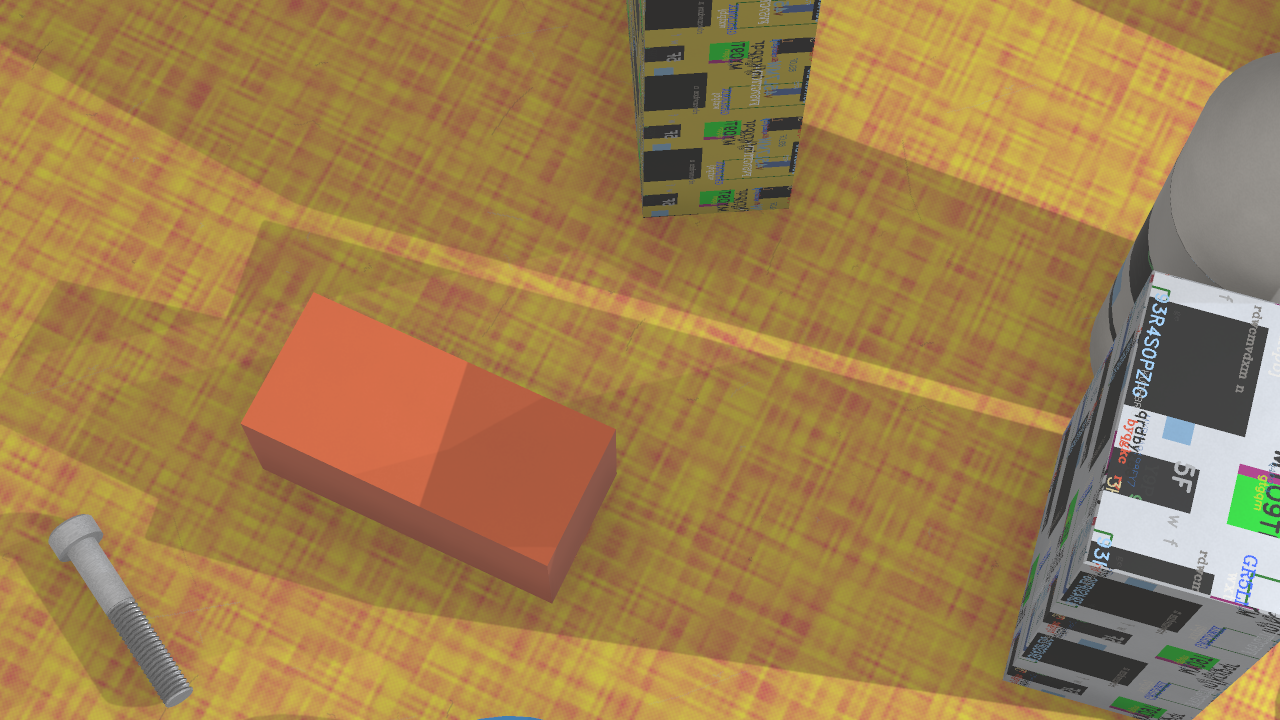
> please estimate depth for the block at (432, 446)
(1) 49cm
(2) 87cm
(2)
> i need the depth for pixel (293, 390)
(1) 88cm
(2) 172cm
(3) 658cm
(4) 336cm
(1)
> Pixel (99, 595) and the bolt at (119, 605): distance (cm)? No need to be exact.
1cm
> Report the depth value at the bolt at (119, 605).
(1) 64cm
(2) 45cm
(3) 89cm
(3)
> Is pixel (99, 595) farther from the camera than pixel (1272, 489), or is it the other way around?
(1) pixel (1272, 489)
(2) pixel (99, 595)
(2)
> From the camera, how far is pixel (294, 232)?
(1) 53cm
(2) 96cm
(2)
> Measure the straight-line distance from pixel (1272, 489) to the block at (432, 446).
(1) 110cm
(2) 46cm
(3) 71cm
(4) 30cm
(4)
